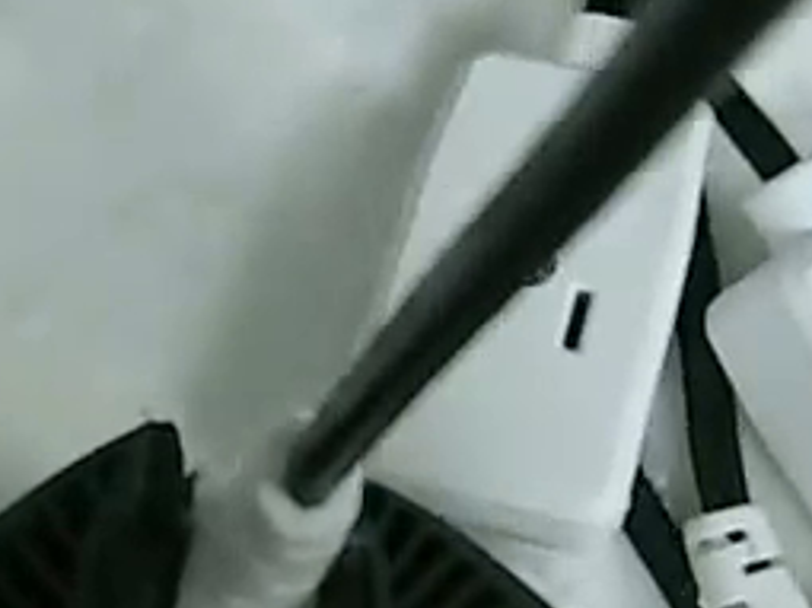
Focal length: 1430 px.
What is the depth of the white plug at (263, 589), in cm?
12.8
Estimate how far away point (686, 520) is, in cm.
16.3
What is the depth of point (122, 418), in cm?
15.7
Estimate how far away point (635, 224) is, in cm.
16.2
